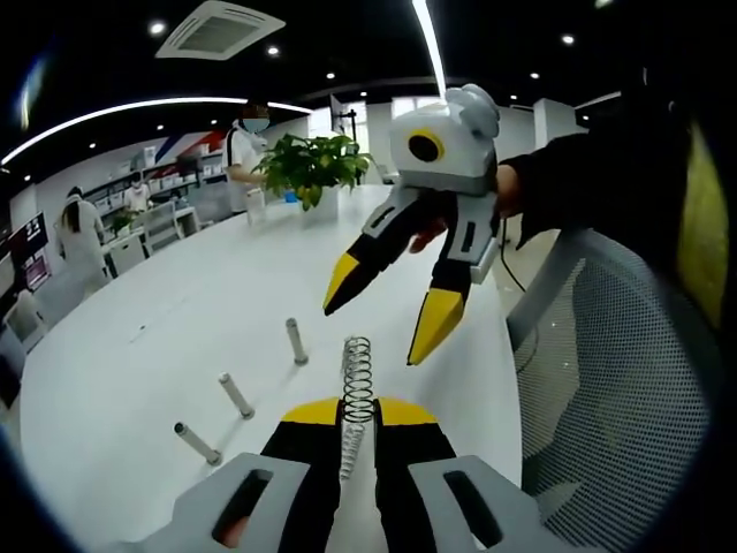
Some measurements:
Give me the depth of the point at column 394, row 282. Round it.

Close to 41 centimeters.

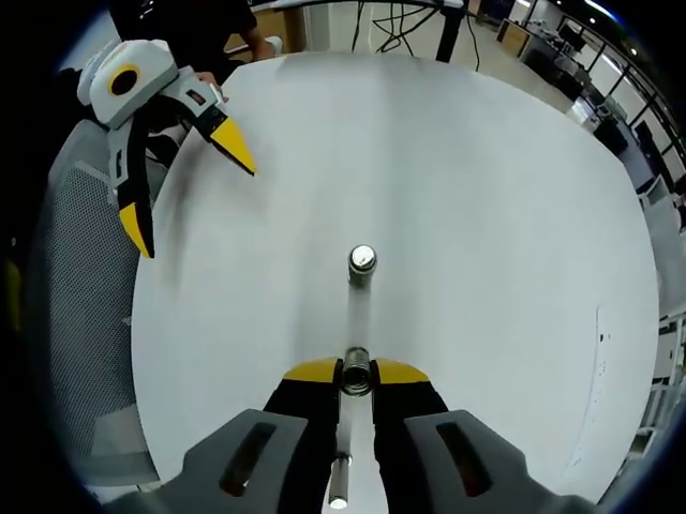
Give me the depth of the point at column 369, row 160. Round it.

Close to 20 centimeters.

